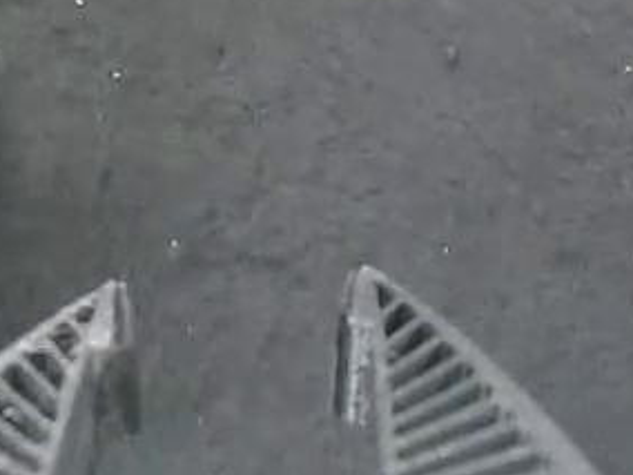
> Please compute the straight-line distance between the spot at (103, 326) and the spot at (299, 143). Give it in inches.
About 4.4 in
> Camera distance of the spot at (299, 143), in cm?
About 22.8 cm
